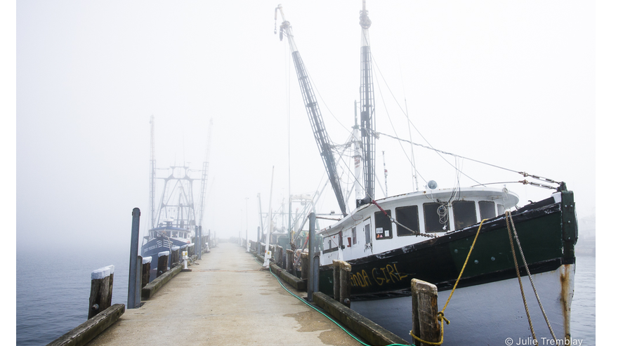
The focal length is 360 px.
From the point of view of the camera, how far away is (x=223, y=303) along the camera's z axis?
30.8 ft

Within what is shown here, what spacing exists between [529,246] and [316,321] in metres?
4.41

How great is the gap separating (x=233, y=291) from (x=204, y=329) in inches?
194

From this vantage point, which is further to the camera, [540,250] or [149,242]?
[149,242]

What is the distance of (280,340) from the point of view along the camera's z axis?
19.7 ft

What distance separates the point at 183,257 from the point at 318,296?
1172 cm

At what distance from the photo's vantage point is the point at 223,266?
2080 centimetres

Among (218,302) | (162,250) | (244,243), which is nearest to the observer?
(218,302)

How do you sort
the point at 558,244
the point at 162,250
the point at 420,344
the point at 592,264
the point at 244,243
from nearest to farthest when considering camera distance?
the point at 420,344, the point at 558,244, the point at 162,250, the point at 244,243, the point at 592,264

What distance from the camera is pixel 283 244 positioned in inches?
1923

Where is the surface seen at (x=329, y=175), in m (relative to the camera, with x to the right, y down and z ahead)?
(0.90, 0.18, 22.46)

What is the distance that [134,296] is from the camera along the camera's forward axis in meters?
8.43

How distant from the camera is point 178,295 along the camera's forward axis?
10452mm

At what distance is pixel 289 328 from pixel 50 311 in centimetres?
2898

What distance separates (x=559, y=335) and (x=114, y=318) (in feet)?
27.7

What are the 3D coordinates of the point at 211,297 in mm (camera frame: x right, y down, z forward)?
(-2939, 3537, 10314)

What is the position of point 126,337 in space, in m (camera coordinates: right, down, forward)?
(-3.14, 2.74, 5.99)

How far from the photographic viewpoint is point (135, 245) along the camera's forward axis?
26.6 ft

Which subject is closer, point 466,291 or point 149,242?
point 466,291

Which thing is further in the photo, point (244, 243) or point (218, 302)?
point (244, 243)

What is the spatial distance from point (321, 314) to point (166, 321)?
3.22 metres

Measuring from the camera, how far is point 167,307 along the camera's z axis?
8746mm

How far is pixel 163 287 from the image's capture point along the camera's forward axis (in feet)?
38.9
